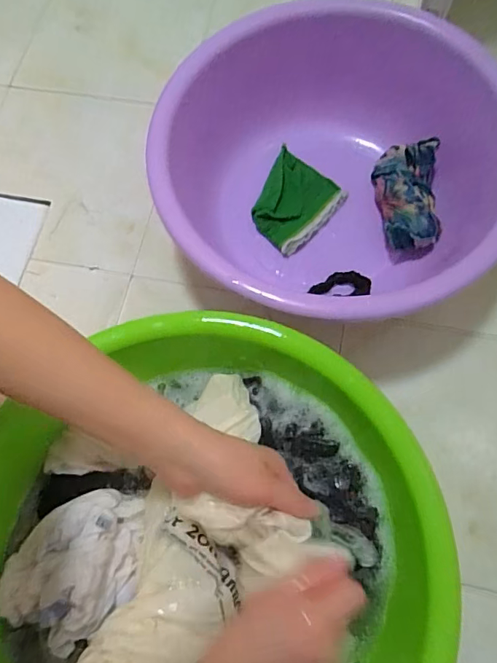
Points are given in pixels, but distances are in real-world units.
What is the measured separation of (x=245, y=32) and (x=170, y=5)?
320 mm

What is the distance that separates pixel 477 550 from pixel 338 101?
593mm

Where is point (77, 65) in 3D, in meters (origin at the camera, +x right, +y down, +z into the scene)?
(-0.290, -0.450, 0.827)

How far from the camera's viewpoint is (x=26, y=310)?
0.345m

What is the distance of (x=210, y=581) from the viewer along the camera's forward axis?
0.429 metres

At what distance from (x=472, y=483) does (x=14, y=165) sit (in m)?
0.797

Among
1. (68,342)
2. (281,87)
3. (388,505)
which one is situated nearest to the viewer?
(68,342)

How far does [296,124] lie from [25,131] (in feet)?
1.450

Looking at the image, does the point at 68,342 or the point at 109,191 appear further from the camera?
the point at 109,191

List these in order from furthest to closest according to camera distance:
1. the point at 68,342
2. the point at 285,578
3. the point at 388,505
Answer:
1. the point at 388,505
2. the point at 285,578
3. the point at 68,342

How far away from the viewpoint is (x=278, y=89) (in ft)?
2.206

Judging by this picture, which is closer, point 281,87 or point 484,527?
point 484,527

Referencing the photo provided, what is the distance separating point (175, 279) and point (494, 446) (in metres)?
0.457

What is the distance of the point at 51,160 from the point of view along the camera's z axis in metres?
0.766

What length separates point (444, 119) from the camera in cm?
65.0

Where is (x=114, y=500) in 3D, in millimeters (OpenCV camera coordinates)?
(-134, 169, 486)

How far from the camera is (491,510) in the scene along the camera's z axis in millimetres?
556

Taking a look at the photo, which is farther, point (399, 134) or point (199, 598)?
point (399, 134)

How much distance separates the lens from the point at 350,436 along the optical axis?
20.01 inches

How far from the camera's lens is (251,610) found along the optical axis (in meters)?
0.391

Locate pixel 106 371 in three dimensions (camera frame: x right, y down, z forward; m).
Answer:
(-0.106, 0.029, 0.362)

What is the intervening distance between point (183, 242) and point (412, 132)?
1.248ft

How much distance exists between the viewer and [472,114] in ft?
2.070
